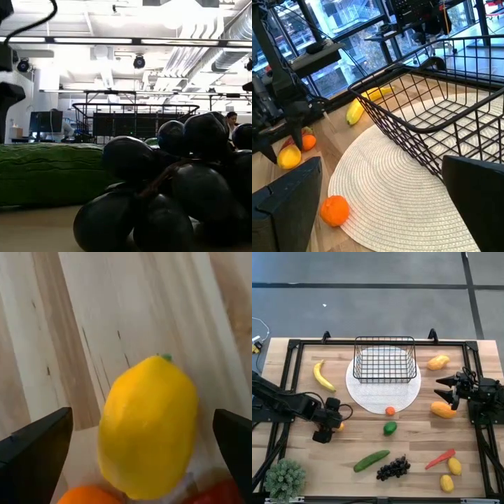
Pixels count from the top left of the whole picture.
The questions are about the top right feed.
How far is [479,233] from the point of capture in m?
0.082

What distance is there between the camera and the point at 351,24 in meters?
3.301

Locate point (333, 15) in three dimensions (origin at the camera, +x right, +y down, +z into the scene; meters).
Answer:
(-0.640, -1.577, 3.198)

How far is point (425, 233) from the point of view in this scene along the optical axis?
264mm

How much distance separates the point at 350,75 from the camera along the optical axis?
3.512 m

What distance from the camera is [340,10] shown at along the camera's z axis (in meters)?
3.194

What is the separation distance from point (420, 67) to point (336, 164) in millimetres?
426

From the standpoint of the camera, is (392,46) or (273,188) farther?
(392,46)

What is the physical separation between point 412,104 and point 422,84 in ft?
0.377

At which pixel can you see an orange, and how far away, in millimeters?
[308, 142], 568 millimeters

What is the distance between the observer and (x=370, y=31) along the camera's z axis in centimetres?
338.1

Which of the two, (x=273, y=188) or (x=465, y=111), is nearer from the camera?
(x=273, y=188)

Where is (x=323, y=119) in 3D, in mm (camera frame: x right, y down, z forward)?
(-176, -22, 723)

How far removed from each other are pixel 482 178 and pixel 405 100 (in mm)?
528

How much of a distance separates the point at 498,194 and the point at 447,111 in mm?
417

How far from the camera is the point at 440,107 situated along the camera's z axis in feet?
1.628

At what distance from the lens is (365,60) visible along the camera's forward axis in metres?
3.522

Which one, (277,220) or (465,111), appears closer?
(277,220)
